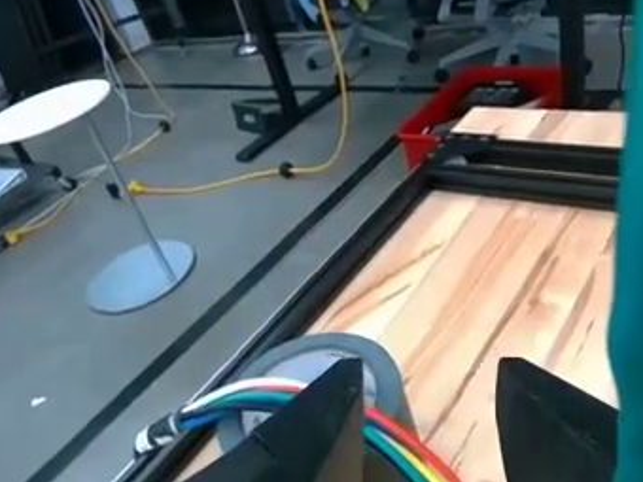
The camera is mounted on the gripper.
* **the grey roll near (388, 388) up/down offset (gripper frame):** Down: 0.11 m.
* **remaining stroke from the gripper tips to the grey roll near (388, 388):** 0.20 m.
